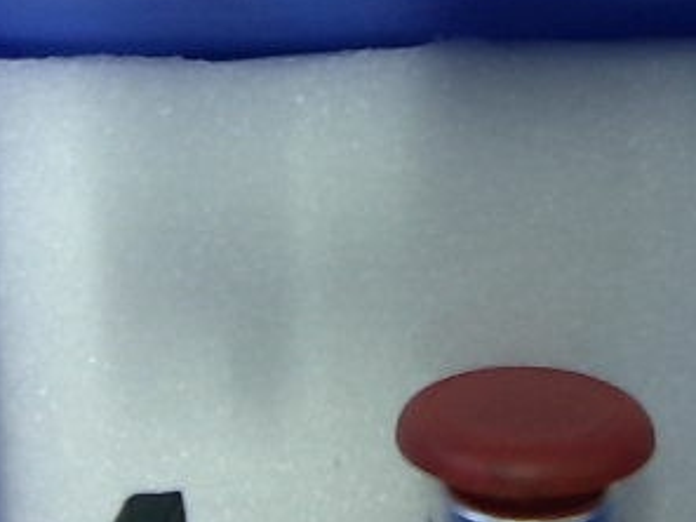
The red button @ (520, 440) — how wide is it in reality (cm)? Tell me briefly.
About 3.7 cm across.
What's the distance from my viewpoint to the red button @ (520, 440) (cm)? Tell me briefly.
About 15.3 cm.
